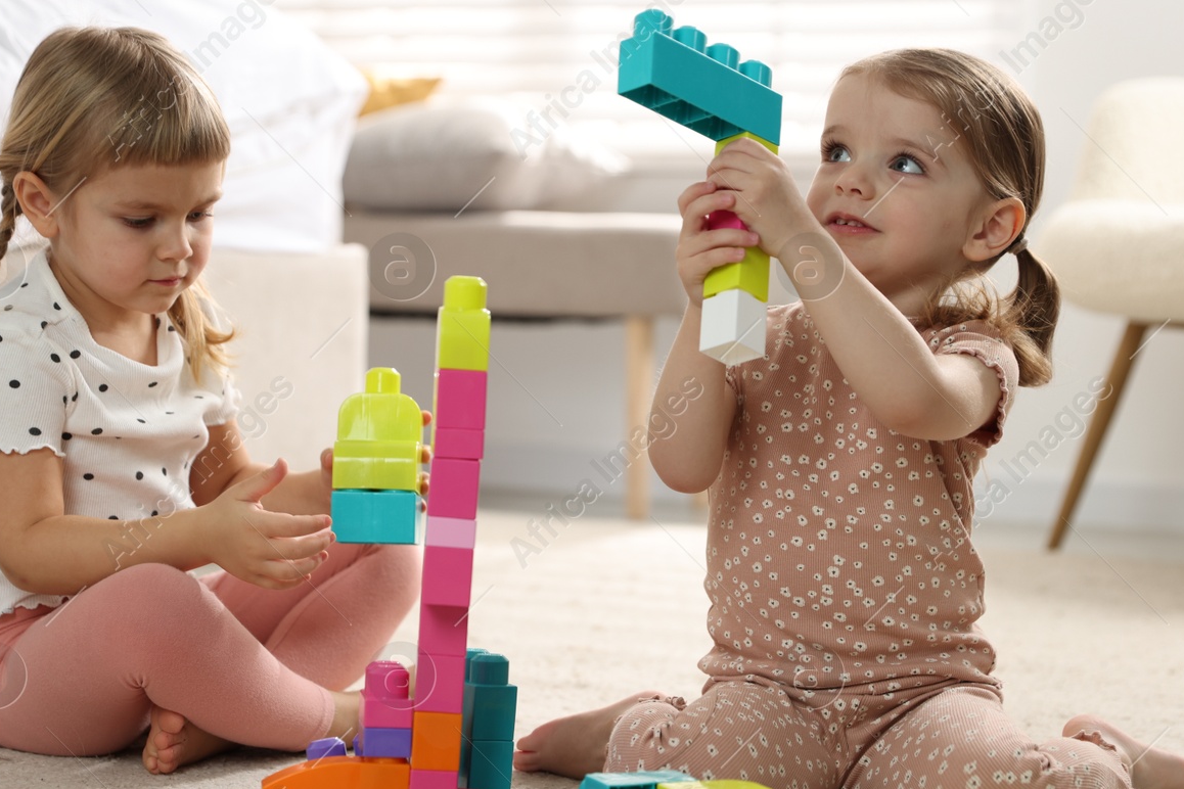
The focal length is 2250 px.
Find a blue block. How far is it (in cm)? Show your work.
Pixel: (696, 81)
Edge pixels: (623, 43), (782, 125)
Apparent span = √((782 - 623)² + (125 - 43)²) = 179 px
Actual span ≈ 11.4 cm
Distance from the camera = focal length · actual span / apparent span = 2250 · 11.4 / 179 = 143.3 cm
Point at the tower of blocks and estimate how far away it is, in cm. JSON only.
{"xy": [451, 682], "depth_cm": 148.2}
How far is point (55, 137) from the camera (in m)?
1.69
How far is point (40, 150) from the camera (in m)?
1.71
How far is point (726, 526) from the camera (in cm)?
171.9
